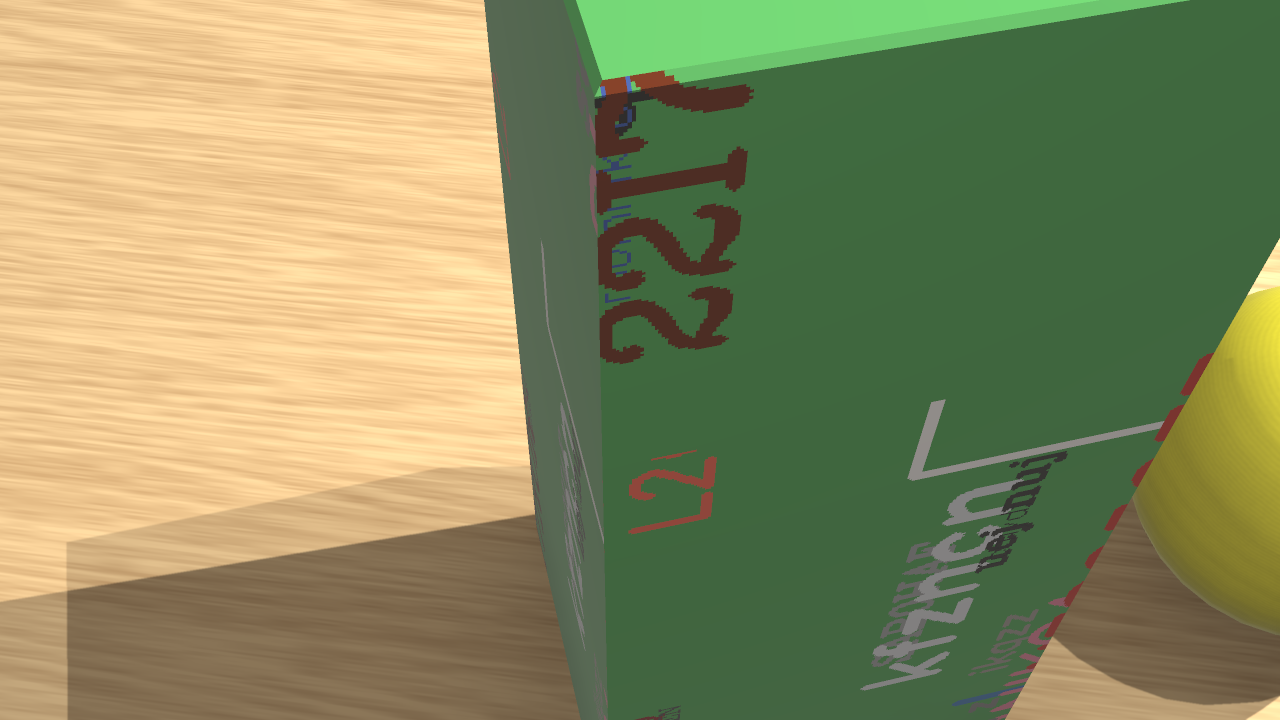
Can you tell me whether the spot at (438, 245) or the spot at (1016, 677) is closer to the camera?
(A) the spot at (438, 245) (B) the spot at (1016, 677)
(B)
Can you tell me whether the spot at (132, 626) or the spot at (609, 585) is closer to the camera?
(A) the spot at (132, 626) (B) the spot at (609, 585)
(B)
Can you tell me whether the spot at (762, 594) or the spot at (1199, 267) is closer to the camera?
(A) the spot at (1199, 267) (B) the spot at (762, 594)
(A)
